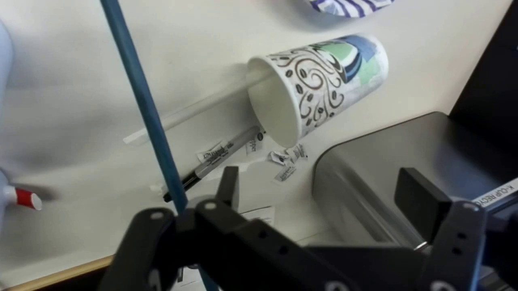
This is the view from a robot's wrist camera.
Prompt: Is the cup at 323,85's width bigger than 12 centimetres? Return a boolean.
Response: false

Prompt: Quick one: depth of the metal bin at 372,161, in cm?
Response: 38.0 centimetres

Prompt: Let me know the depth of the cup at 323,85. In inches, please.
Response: 9.3 inches

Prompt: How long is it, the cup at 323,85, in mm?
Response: 130 millimetres

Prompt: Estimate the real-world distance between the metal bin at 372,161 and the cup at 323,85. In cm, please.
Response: 18.5 centimetres

